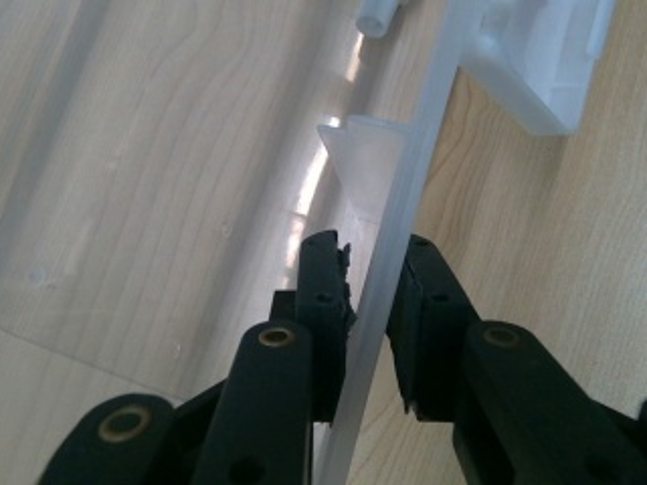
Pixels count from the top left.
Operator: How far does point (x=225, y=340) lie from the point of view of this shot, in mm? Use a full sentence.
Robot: Point (x=225, y=340) is at a depth of 179 millimetres.
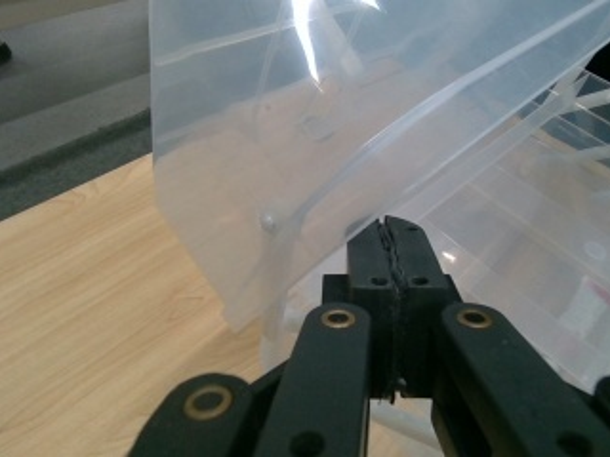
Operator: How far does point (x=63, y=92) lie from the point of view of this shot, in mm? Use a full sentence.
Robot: Point (x=63, y=92) is at a depth of 1430 millimetres.
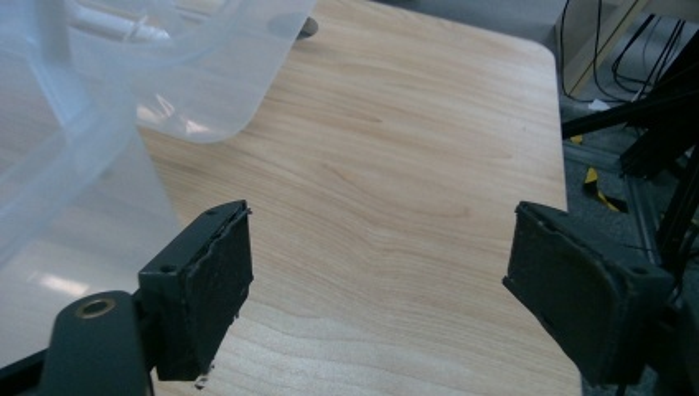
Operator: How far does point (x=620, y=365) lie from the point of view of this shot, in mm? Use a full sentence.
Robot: Point (x=620, y=365) is at a depth of 67 millimetres.
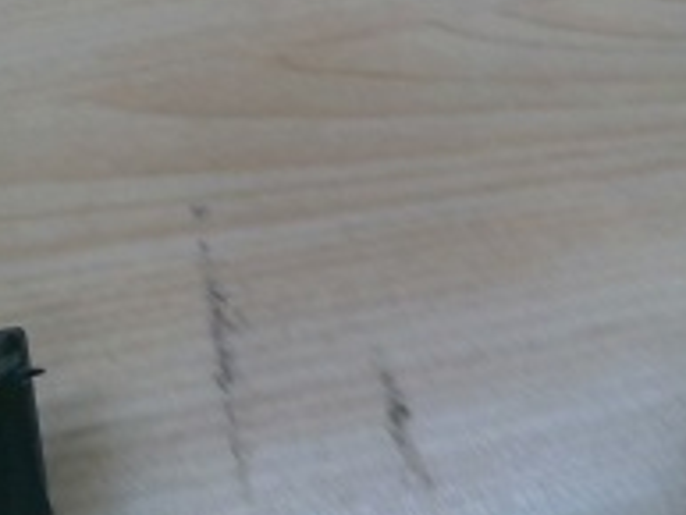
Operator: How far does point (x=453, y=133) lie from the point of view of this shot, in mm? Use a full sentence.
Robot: Point (x=453, y=133) is at a depth of 122 millimetres.
